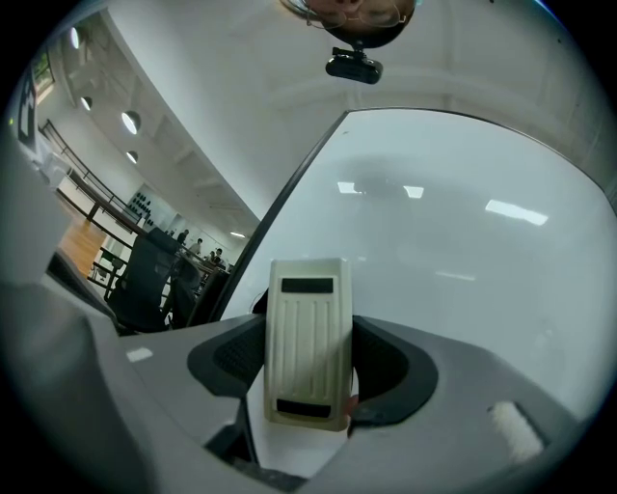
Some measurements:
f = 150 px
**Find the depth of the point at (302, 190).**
It's 24 cm away.

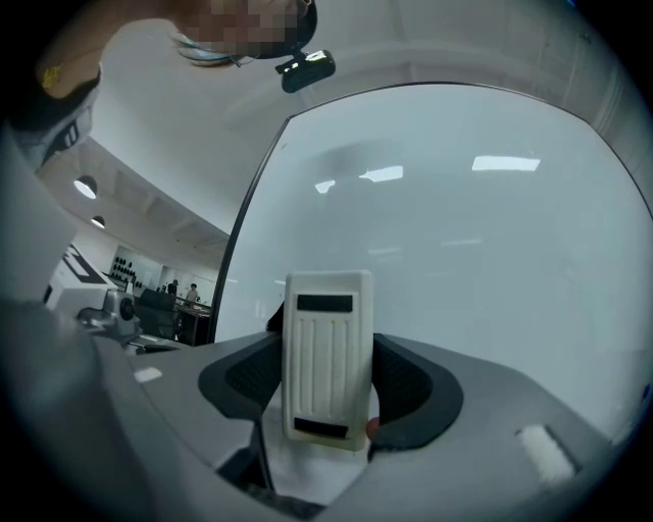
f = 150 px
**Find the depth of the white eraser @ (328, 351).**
It's 7 cm away.

